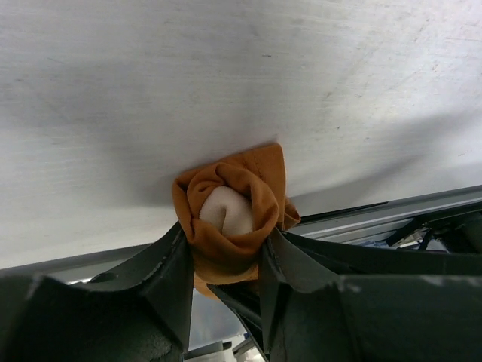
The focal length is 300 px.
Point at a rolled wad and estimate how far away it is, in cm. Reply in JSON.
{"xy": [232, 197], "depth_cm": 12.1}
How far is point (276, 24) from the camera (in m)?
0.085
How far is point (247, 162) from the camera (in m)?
0.129
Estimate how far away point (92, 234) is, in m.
0.144
